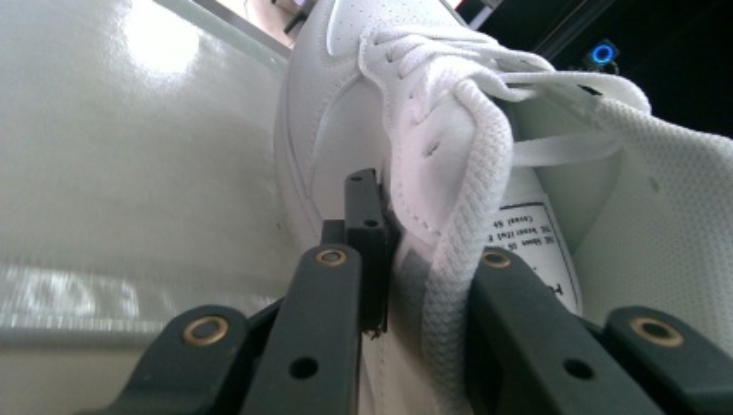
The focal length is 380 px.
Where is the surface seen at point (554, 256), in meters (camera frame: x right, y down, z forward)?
(0.058, 0.015, 0.116)

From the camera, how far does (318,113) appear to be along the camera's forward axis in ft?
0.47

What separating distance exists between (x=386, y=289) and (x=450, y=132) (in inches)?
1.55

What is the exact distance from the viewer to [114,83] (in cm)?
21.1

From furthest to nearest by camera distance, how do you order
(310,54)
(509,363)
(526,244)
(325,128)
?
(310,54)
(325,128)
(526,244)
(509,363)

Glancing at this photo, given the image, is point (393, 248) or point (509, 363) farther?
point (393, 248)

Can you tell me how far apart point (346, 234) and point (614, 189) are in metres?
0.08

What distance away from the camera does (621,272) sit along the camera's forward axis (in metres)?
0.10

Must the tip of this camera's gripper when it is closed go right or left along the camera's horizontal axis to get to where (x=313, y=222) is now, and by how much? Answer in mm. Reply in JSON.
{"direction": "left", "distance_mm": 30}

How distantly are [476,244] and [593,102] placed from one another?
0.06m

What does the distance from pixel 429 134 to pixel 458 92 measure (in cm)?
1.3

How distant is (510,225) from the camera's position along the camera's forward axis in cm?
11.5

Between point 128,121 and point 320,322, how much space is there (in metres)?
0.20

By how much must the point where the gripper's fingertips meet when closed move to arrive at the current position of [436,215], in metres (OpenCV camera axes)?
(0.005, 0.000, -0.031)

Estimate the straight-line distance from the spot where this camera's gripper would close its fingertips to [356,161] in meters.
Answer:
0.03

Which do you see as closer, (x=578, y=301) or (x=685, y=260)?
(x=685, y=260)

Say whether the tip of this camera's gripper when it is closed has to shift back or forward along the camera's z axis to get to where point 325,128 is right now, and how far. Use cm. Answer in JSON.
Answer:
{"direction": "forward", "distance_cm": 2.8}

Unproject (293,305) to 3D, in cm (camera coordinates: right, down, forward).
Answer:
(-1.2, 1.6, 6.3)

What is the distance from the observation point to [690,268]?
0.286 feet

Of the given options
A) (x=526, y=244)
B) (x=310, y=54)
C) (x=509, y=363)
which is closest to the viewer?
(x=509, y=363)

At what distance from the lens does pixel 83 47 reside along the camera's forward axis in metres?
0.21

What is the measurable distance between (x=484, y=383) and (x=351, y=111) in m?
0.10

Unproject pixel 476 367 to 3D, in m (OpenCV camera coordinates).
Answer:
(0.021, 0.031, 0.072)

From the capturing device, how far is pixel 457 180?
7.9 centimetres

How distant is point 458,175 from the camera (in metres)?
0.08

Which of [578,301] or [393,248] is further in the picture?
[578,301]

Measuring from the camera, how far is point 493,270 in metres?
0.07
